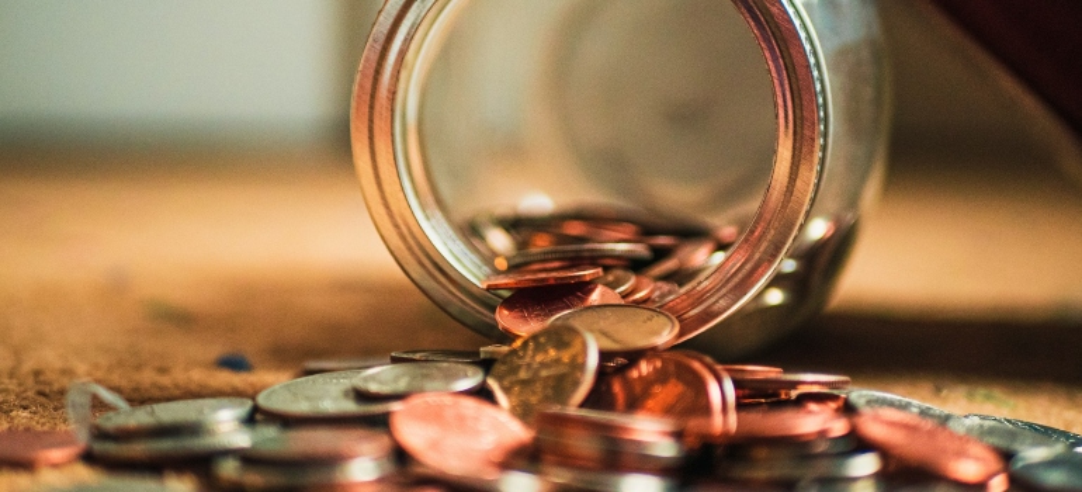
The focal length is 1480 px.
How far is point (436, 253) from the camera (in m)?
0.239
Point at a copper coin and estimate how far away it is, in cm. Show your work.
Location: (928, 446)
Opposite edges: (852, 418), (1002, 473)
Span in pixels = sqrt((1002 - 852)**2 + (473 - 418)**2) = 160 px
Physical span ~ 2.0 cm
Depth = focal length * physical span / span in pixels = 1480 * 2.0 / 160 = 18.5 cm
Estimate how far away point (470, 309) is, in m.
0.239
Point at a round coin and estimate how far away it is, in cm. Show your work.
Location: (176, 418)
Opposite edges: (94, 426), (252, 409)
Span in pixels = sqrt((252 - 94)**2 + (426 - 409)**2) = 159 px
Physical span ~ 2.1 cm
Depth = focal length * physical span / span in pixels = 1480 * 2.1 / 159 = 19.5 cm
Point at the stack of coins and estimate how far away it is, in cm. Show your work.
Location: (173, 430)
Opposite edges: (90, 442), (250, 416)
Span in pixels = sqrt((250 - 90)**2 + (442 - 416)**2) = 162 px
Physical span ~ 2.1 cm
Depth = focal length * physical span / span in pixels = 1480 * 2.1 / 162 = 19.2 cm
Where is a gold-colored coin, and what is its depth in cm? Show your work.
Location: (545, 371)
Opposite edges: (493, 395), (596, 346)
Span in pixels = sqrt((596 - 493)**2 + (395 - 346)**2) = 114 px
Physical span ~ 1.6 cm
Depth = focal length * physical span / span in pixels = 1480 * 1.6 / 114 = 20.8 cm
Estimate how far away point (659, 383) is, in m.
0.200
